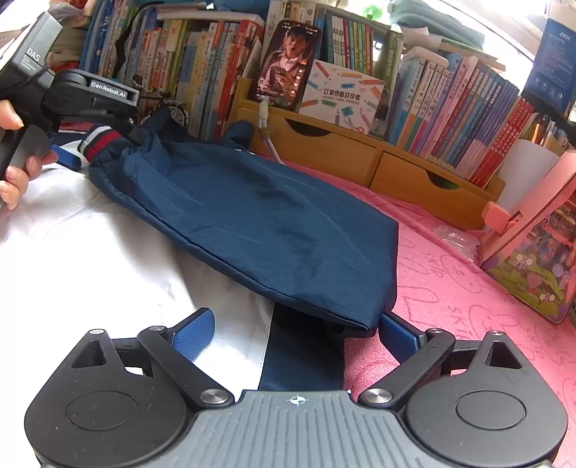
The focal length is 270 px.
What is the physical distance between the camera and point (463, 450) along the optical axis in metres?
0.031

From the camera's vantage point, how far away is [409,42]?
1.184 feet

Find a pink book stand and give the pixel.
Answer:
(544, 246)

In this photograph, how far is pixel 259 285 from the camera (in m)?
0.129

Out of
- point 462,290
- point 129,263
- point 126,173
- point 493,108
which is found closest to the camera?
point 129,263

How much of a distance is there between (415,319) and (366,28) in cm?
46.5

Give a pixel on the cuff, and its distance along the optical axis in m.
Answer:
(96, 142), 0.244 m

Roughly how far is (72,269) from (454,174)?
531mm

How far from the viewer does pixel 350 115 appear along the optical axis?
39.7 cm

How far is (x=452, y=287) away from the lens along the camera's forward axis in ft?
0.873

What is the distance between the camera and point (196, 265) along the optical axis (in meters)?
0.172

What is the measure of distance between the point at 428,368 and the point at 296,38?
491 millimetres

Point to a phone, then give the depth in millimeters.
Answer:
(289, 64), 404 millimeters

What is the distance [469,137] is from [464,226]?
0.536 feet

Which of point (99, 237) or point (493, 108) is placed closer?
point (99, 237)

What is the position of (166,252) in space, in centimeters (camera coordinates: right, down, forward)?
(-8.0, 1.1, 17.1)

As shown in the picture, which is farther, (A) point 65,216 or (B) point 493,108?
(B) point 493,108

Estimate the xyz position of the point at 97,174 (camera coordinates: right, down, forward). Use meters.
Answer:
(-0.171, -0.056, 0.205)

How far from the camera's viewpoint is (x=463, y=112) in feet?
1.265

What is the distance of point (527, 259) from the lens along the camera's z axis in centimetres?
27.5

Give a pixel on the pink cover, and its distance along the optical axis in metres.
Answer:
(458, 290), 0.264 metres
